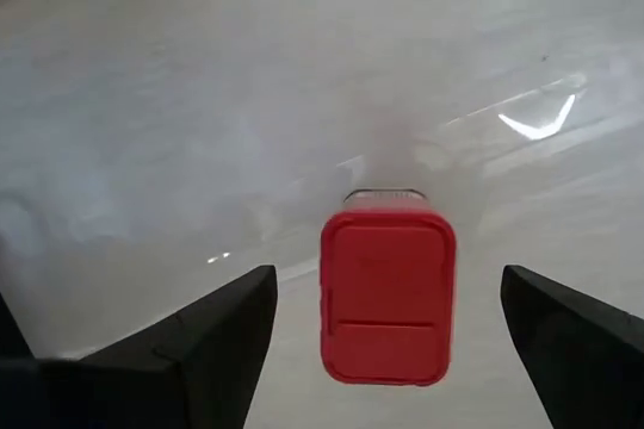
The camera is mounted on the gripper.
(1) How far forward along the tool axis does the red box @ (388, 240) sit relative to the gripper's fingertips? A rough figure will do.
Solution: About 2cm along the axis.
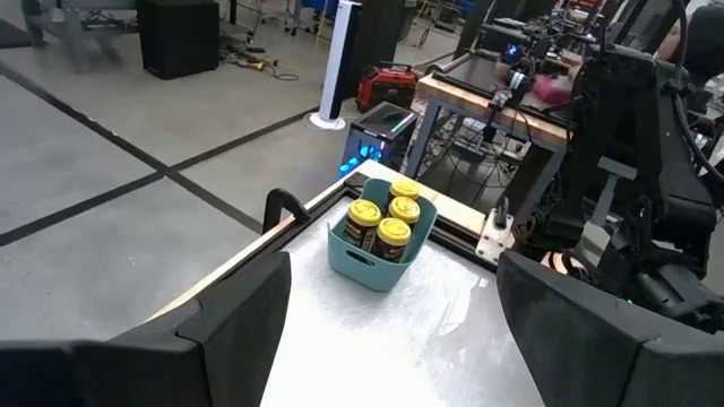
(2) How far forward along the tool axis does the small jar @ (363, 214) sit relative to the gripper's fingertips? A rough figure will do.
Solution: About 41cm along the axis.
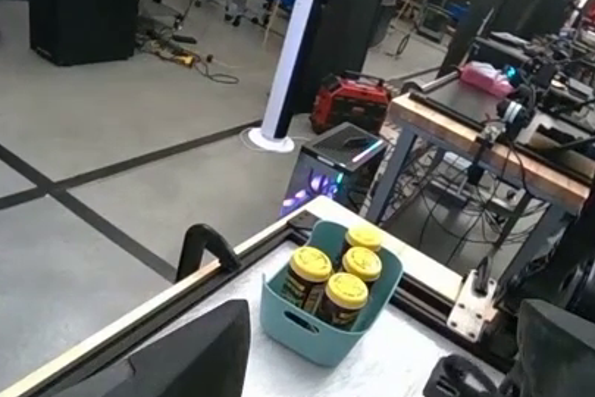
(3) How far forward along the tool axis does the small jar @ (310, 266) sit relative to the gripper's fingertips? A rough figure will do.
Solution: About 42cm along the axis.
